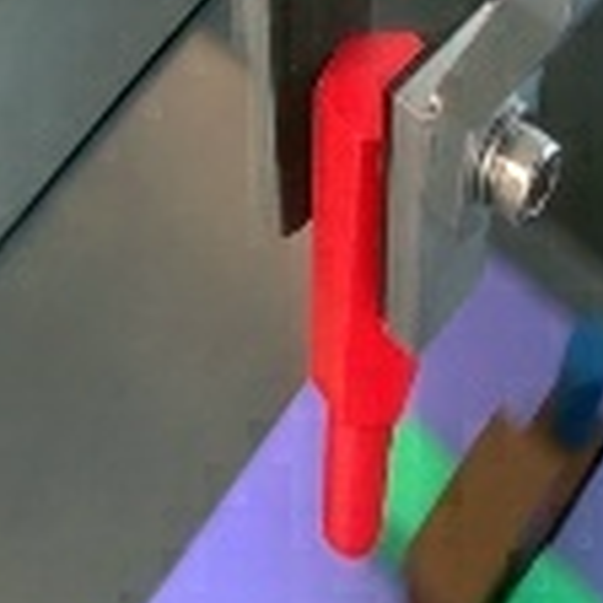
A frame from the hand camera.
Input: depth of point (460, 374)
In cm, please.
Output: 41.5
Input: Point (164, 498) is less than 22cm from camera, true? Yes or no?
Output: No
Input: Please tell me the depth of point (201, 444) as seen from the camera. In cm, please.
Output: 47.8
